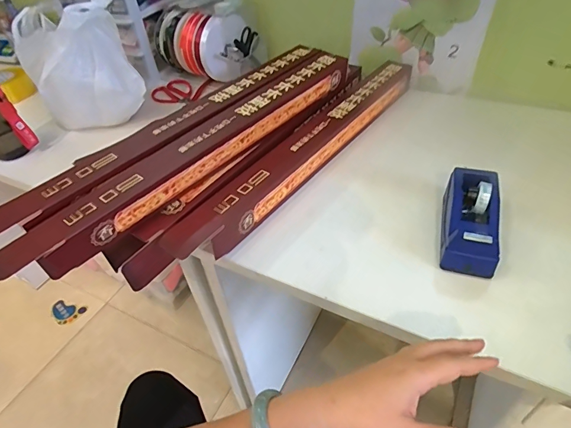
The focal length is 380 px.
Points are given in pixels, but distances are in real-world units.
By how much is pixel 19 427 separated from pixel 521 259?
1.439 m

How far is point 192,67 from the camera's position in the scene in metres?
1.011

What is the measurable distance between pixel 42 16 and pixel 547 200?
111.2 centimetres

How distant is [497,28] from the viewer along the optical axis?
0.747 meters

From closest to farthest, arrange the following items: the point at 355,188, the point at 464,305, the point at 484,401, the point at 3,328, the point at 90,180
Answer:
the point at 464,305
the point at 90,180
the point at 355,188
the point at 484,401
the point at 3,328

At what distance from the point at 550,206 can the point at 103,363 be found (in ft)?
4.413

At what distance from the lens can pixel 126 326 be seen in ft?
4.448

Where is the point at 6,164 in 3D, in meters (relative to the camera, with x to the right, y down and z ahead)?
(-0.619, -0.111, 0.833)

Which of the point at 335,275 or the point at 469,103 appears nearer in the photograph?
the point at 335,275

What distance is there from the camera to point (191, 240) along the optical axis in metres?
0.502

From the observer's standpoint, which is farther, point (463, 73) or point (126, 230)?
point (463, 73)

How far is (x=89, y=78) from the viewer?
78.4 centimetres

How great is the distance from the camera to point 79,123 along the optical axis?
0.872 meters

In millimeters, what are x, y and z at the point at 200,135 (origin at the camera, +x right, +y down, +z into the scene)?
(-131, -122, 584)

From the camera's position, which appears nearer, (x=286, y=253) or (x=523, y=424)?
(x=286, y=253)

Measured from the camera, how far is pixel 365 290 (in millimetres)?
500

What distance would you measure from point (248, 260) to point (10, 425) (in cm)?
117.0

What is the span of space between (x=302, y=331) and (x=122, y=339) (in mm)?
655

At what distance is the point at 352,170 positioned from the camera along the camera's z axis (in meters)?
0.689

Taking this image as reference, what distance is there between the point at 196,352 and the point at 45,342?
59.1cm

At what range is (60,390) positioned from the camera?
1.240 meters

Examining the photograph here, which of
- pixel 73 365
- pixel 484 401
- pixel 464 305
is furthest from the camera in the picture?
pixel 73 365

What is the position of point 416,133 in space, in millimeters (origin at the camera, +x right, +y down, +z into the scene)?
(256, -159, 748)
